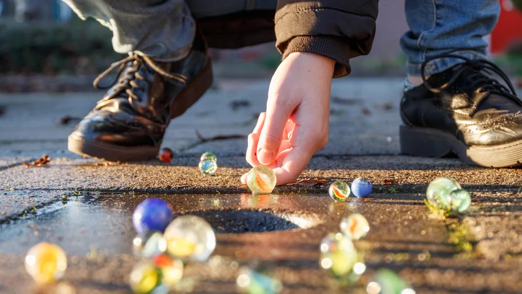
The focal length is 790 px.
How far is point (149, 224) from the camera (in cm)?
53.2
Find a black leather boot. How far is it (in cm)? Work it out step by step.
Position in the image: (141, 106)
Edges: (80, 154), (205, 53)
Apparent span = √((205 - 80)² + (154 - 53)²) = 161 px
Physical span ≈ 16.0 cm
Distance from the camera = focal length × physical span / apparent span = 790 × 16.0 / 161 = 78.5 cm
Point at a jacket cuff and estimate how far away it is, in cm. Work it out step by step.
Position in the image: (322, 49)
Edges: (280, 44), (349, 58)
Apparent span = √((349 - 280)² + (58 - 44)²) = 70 px
Physical span ≈ 5.7 cm
Distance from the camera = focal length × physical span / apparent span = 790 × 5.7 / 70 = 64.3 cm
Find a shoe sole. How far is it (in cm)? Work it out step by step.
Position in the image: (143, 151)
Edges: (81, 155), (212, 80)
Apparent span = √((212 - 81)² + (155 - 80)²) = 151 px
Physical span ≈ 14.7 cm
Distance from the camera = focal length × physical span / apparent span = 790 × 14.7 / 151 = 76.9 cm
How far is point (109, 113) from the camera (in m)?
0.775
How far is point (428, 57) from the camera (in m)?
0.774
